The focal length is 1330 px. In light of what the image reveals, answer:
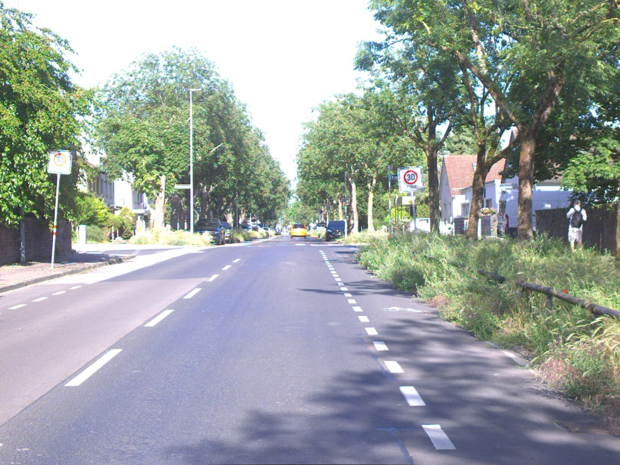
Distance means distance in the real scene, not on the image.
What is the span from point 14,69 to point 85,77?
211 cm

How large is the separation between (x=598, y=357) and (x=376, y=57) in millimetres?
29744

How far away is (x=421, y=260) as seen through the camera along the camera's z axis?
2959cm

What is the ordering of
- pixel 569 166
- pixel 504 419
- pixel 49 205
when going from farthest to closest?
pixel 569 166 > pixel 49 205 > pixel 504 419

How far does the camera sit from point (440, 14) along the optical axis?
29446 millimetres

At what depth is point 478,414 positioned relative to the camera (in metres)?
9.90

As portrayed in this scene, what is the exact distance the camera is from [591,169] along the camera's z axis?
41201 millimetres

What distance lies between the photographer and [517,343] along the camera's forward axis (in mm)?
15087

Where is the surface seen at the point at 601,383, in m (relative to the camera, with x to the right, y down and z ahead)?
(2.29, 1.18, 10.45)

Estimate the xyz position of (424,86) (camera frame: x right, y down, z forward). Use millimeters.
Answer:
(4241, -5386, 49310)

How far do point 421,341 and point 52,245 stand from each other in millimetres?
32125

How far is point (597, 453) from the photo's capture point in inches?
327

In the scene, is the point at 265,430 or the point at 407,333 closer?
the point at 265,430

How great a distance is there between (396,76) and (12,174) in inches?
670

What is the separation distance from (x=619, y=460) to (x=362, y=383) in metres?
3.73

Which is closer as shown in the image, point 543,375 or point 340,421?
point 340,421

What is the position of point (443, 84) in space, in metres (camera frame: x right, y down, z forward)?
(4.14, -4.57, 41.28)

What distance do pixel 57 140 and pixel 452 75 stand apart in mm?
11753

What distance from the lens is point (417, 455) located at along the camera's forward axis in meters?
8.10

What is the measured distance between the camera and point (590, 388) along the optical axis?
10704 millimetres

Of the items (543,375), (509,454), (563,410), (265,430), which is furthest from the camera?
(543,375)

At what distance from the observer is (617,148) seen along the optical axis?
4430cm

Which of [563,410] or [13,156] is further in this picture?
[13,156]
